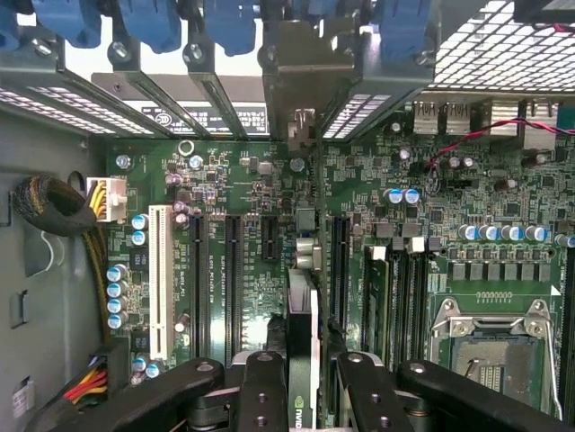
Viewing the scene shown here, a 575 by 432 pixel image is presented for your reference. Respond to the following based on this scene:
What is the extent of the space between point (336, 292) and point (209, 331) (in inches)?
3.10

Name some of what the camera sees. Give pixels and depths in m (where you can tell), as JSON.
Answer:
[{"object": "motherboard", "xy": [449, 207], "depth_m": 0.210}, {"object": "gpu", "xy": [305, 337]}]

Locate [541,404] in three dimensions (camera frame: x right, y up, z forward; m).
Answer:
(0.157, -0.114, 0.216)

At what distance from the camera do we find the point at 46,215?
0.14 meters

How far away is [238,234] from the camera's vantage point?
0.680 feet

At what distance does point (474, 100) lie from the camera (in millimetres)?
179

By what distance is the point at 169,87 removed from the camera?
4.47 inches

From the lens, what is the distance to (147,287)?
0.21m

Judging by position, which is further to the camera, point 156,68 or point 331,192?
point 331,192

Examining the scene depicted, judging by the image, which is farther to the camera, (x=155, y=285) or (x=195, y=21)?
(x=155, y=285)

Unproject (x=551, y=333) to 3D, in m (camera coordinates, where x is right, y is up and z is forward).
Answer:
(0.162, -0.069, 0.214)

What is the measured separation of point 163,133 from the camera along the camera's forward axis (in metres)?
0.19

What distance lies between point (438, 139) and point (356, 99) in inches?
4.38

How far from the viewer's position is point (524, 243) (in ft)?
0.69

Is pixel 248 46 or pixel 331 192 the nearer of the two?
pixel 248 46

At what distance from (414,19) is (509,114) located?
128mm

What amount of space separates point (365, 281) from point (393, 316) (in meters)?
0.03

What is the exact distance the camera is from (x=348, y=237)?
20.6cm
